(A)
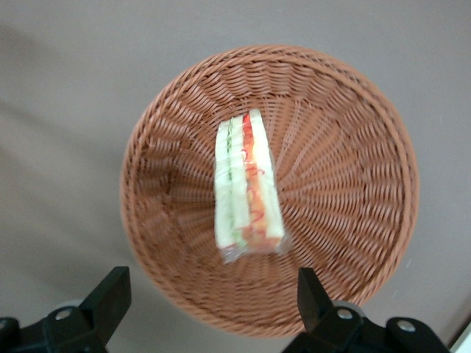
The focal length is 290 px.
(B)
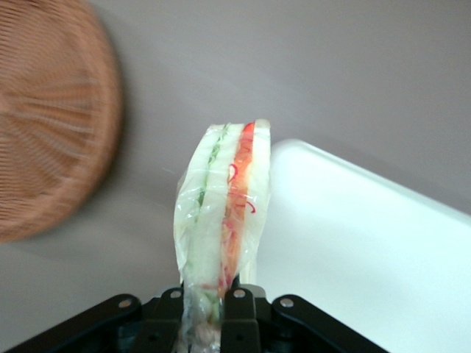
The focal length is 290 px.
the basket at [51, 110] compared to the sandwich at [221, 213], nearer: the sandwich
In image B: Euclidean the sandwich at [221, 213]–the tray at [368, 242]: 268 mm
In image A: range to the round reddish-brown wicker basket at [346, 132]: 308 mm
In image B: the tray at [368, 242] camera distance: 338 mm
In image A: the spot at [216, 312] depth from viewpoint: 304 mm
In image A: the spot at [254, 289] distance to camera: 332 mm
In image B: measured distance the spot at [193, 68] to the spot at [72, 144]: 158 mm
